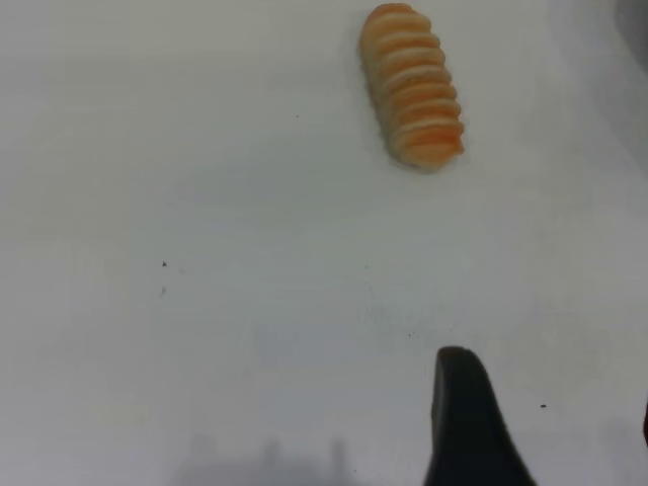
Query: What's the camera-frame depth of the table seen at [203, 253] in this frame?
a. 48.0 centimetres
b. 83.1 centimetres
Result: a.
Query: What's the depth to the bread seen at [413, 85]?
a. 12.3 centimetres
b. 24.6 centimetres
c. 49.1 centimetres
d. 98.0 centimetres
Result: c.
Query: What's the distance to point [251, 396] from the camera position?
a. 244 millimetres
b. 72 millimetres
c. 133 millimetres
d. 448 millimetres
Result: d.
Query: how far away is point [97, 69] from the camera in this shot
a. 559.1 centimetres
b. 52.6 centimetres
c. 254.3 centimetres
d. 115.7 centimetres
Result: b.
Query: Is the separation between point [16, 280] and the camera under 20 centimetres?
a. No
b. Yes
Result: a.
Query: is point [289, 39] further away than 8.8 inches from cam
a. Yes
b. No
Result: a.
